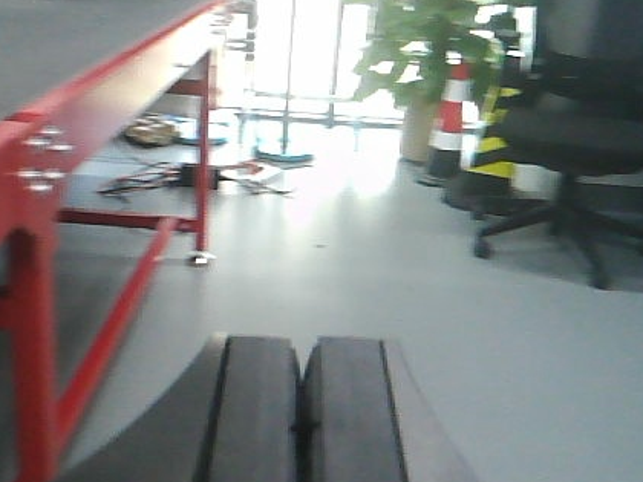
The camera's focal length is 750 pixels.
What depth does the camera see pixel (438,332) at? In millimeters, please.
Roughly 2012 millimeters from the viewpoint.

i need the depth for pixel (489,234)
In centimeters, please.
Maybe 252.7 centimeters.

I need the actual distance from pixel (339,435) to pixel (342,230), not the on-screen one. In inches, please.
I get 100.0 inches.

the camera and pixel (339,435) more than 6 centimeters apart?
yep

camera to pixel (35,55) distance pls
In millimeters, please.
1116 millimeters or so.

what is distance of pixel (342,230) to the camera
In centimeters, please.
That's 263.4 centimeters.

